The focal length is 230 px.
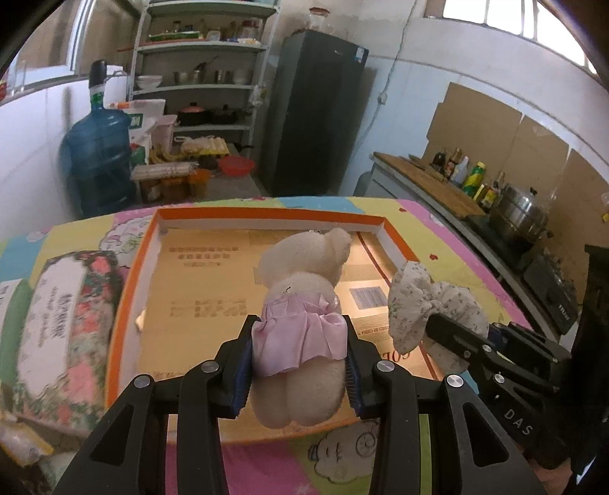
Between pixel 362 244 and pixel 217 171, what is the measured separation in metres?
0.971

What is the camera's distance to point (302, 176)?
1.969 meters

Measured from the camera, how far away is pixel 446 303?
0.442 feet

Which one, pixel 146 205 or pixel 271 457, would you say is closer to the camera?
pixel 271 457

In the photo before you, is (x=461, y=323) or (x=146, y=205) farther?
(x=146, y=205)

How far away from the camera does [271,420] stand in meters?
0.084

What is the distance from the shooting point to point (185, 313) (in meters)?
0.179

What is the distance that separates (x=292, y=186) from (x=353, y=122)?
0.808m

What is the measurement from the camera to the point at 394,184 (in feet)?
3.378

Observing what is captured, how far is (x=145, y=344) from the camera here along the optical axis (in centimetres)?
14.8

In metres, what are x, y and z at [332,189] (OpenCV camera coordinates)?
(0.318, -0.711, 2.258)

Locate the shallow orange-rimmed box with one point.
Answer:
(135, 267)

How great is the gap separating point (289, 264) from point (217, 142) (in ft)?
4.587

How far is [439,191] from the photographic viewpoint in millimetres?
883

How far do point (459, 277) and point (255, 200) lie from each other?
1.126 ft

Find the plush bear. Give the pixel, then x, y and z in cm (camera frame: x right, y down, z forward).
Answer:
[305, 301], at (0.2, 1.8, 10.0)

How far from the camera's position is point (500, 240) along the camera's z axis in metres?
0.662

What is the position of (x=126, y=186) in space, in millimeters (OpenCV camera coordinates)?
(-662, -284, 685)

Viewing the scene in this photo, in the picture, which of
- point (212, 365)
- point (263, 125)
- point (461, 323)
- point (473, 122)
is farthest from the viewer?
point (263, 125)
